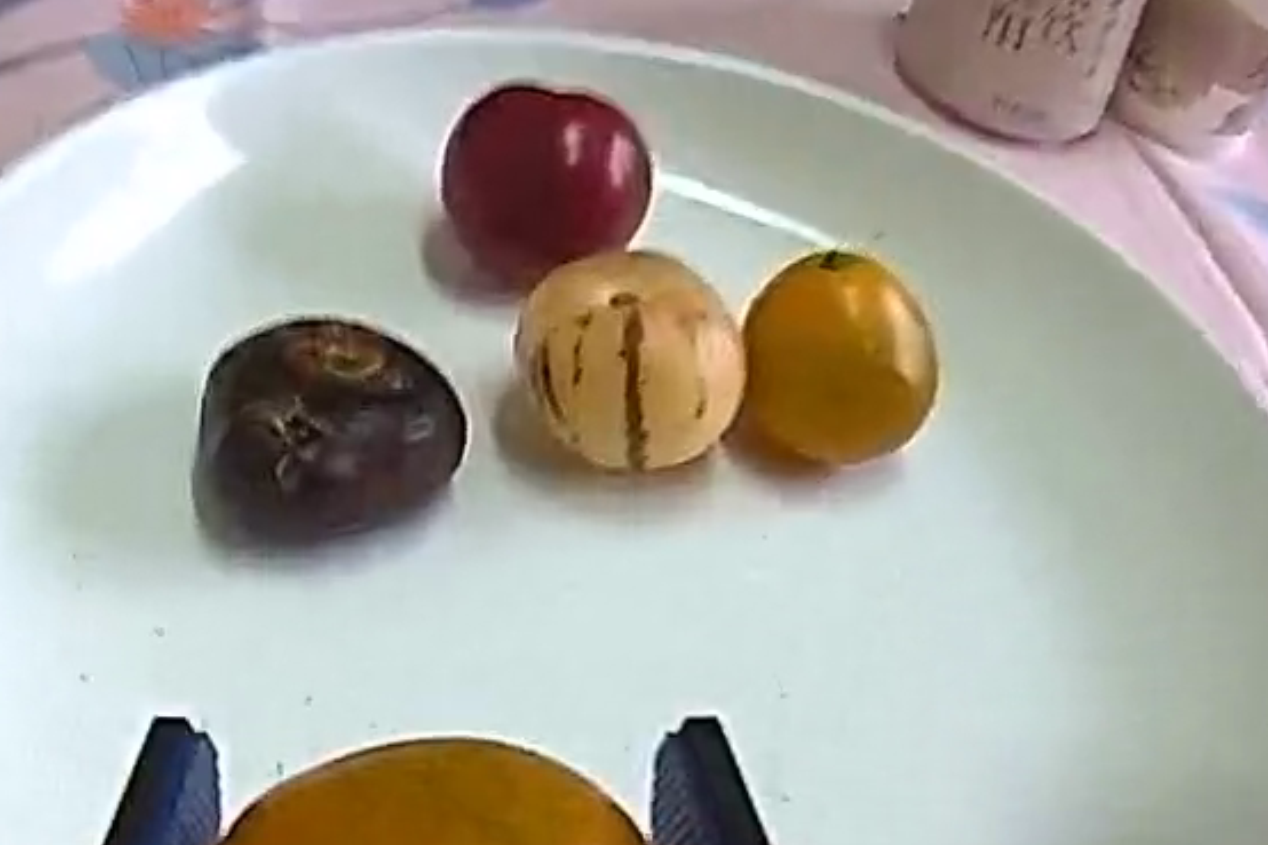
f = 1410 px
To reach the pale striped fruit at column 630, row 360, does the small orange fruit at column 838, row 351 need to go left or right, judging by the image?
Left.
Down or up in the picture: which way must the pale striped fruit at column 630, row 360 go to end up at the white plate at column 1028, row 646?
Down.
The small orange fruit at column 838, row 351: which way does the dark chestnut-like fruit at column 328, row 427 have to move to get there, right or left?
Right.
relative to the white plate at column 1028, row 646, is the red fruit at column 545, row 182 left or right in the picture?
Left.
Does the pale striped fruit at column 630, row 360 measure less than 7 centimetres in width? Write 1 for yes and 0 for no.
1
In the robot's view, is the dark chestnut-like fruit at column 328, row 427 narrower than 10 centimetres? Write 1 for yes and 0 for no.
1
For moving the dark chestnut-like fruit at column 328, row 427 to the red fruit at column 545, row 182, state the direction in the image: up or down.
Up.
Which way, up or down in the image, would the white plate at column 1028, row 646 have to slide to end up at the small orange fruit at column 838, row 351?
Up.
